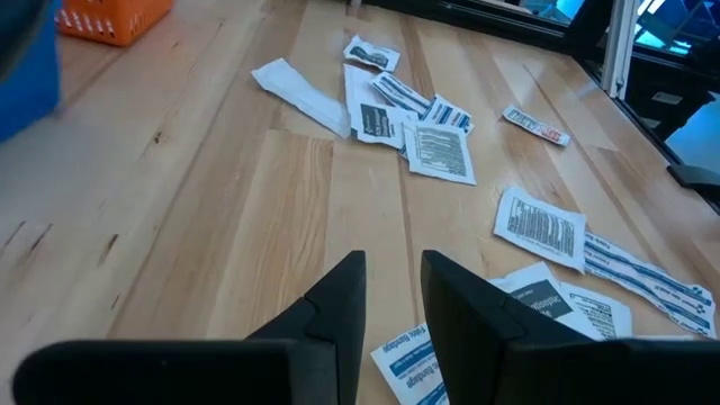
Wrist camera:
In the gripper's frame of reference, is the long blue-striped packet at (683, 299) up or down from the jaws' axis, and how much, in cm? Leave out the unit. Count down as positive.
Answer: 6.9
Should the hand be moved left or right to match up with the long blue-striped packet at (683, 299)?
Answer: right
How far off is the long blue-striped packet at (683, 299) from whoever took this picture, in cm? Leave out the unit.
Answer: 21.2
